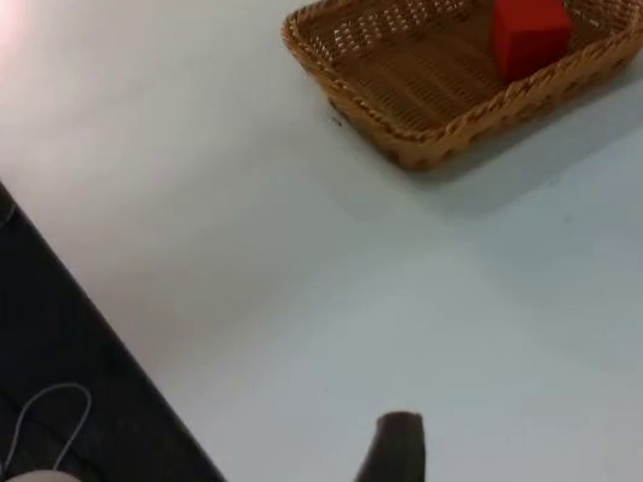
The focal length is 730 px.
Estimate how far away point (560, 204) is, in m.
0.54
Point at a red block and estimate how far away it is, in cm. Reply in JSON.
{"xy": [529, 25], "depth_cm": 57.1}
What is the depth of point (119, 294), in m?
0.50
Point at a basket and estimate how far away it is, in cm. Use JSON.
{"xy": [395, 48], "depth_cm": 64.9}
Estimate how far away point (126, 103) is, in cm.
63.9
